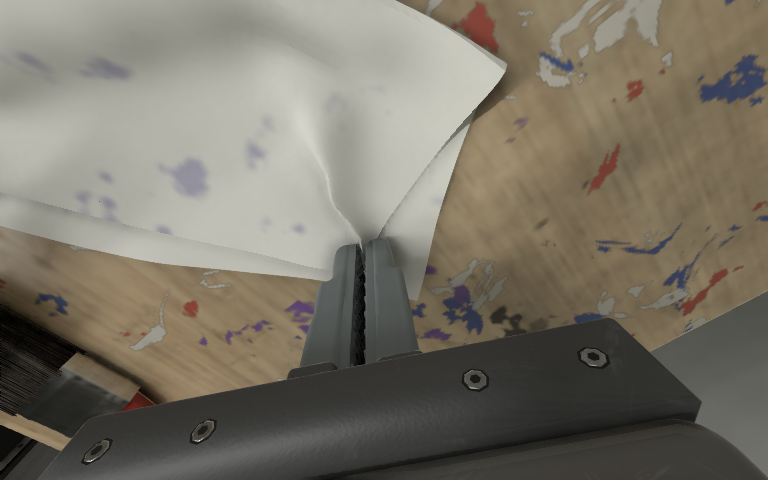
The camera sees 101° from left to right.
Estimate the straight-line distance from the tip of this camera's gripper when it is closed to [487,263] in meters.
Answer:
0.063

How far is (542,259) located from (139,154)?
7.52 inches

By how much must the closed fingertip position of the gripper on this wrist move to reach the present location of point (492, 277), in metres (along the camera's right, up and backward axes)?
(0.066, -0.010, -0.016)

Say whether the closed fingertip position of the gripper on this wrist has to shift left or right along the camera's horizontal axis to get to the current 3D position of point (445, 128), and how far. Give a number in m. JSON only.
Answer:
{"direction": "right", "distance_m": 0.034}

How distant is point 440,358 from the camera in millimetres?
62

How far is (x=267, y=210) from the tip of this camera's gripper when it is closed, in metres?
0.050

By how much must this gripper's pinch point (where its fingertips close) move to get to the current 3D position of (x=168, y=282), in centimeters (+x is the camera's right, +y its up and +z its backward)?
(-10.0, -1.2, -0.7)

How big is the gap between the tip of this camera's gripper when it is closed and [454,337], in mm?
76

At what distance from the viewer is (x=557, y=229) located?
0.158 m

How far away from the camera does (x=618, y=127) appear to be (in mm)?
137

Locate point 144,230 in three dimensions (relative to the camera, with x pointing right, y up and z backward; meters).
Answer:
(-0.110, 0.004, -0.145)

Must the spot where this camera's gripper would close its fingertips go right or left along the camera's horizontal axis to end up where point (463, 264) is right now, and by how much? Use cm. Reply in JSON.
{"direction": "right", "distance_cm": 5.0}

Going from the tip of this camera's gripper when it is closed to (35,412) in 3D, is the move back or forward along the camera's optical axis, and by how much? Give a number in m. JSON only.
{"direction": "forward", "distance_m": 0.019}

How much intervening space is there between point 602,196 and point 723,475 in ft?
0.458

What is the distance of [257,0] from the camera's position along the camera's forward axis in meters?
0.096

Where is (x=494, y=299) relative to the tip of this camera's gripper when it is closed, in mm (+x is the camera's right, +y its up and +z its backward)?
(69, -23, -22)

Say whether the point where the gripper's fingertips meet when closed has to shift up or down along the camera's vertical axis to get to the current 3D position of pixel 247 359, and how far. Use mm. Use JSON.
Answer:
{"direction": "down", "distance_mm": 60}

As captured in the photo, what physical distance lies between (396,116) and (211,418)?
0.375ft

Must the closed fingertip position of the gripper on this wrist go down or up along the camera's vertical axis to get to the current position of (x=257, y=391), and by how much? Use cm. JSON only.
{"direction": "down", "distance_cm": 2.1}

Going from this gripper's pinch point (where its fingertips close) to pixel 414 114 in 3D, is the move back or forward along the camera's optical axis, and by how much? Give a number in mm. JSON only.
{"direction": "back", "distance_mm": 25}
